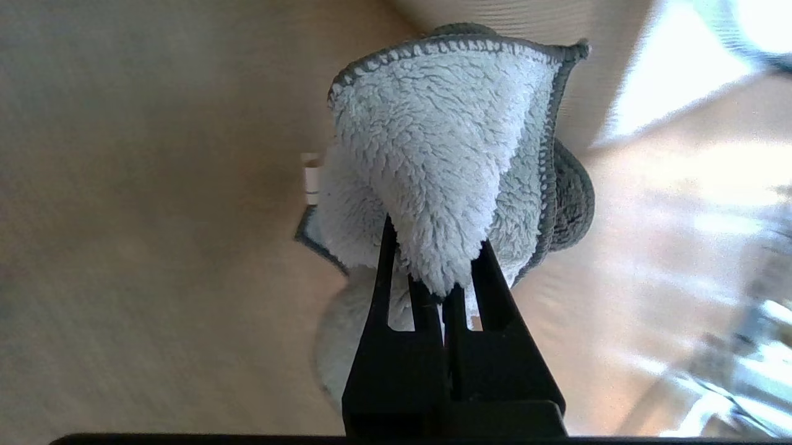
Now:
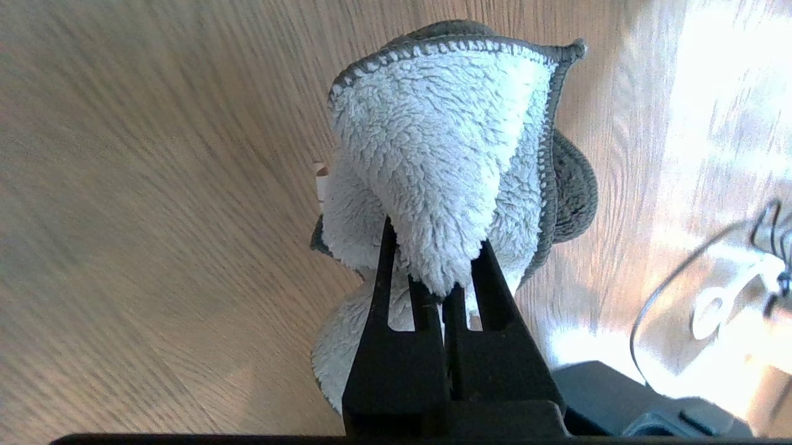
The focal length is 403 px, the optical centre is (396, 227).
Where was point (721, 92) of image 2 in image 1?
[648, 253]
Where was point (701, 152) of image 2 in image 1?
[638, 309]
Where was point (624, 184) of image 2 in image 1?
[565, 357]
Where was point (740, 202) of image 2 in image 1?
[683, 345]
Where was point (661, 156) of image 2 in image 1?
[599, 321]
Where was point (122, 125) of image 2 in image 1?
out of view
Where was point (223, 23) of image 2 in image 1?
[38, 295]
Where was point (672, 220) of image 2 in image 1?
[619, 379]
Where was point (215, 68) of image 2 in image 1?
[21, 349]
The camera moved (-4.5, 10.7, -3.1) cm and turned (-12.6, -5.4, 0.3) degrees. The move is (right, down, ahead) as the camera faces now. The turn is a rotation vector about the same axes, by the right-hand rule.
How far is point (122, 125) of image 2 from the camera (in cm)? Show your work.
In image 1: out of view, so can't triangulate
Depth by eye: about 21.8 cm
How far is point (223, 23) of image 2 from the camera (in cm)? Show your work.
In image 1: (38, 295)
Lens distortion: small
Without the rotation = (38, 295) rotated by (12.6, 5.4, -0.3) degrees = (105, 206)
Parallax in y = 206 - 23 = 183 px
Pixels from centre = 206 - 227 = -21 px
Depth = (focal length * move down - pixels from centre * move ahead) / parallax = (403 * 10.7 - (-21) * (-3.1)) / 183 = (4312.1 - 65.1) / 183 = 4247 / 183 = 23.2 cm
